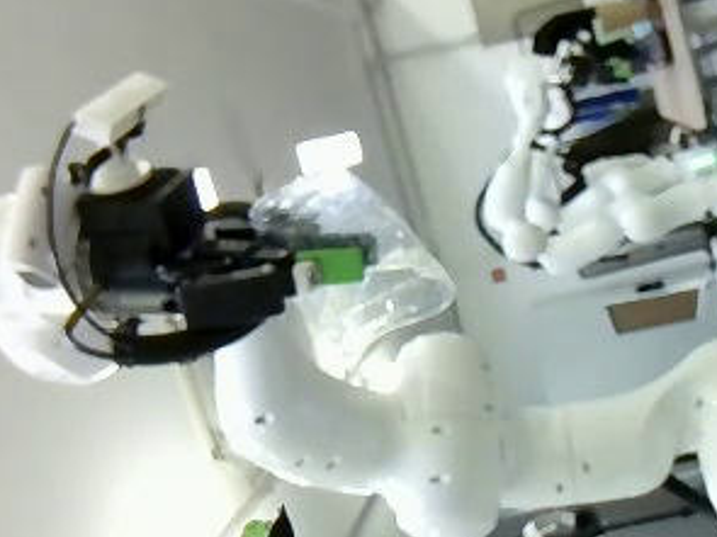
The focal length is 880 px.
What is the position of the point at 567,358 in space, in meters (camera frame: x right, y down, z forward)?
(1.376, 0.599, 5.768)

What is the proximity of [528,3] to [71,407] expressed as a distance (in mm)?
4593

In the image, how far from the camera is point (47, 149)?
2.522 meters

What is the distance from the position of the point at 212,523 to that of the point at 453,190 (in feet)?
12.044

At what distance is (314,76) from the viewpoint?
496.5cm

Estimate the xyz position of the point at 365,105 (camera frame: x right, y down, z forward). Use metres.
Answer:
(0.031, -1.049, 5.704)

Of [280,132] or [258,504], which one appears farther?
[280,132]

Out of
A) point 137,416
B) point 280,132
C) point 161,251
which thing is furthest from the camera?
point 280,132

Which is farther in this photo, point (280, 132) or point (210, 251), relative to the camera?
point (280, 132)

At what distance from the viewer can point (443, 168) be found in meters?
5.979

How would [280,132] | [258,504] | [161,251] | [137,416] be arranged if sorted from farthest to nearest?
1. [280,132]
2. [258,504]
3. [137,416]
4. [161,251]

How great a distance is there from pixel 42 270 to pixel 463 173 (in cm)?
553.5

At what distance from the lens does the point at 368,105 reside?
5.781 m

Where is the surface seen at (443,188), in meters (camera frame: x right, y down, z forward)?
(0.566, -0.543, 5.988)

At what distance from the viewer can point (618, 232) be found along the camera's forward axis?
7.971ft

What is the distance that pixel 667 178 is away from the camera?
2475 millimetres

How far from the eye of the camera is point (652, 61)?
263.5 cm

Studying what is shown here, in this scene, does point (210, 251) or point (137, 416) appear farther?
point (137, 416)

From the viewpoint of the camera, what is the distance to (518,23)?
5.902 metres

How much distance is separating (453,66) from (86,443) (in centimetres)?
427.1

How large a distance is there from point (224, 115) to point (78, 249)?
329.1 centimetres

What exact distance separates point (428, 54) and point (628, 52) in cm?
331.0

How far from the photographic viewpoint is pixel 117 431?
8.056 ft
